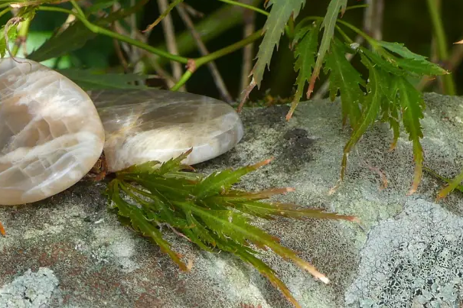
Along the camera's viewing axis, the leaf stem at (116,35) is 0.325 metres out.
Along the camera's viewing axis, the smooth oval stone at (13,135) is 0.296 metres out.
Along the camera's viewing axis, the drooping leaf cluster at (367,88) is 0.299 metres out.
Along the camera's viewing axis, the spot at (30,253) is 0.280 metres out.
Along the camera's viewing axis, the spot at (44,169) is 0.288 metres out.
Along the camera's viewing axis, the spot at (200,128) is 0.314 metres out.
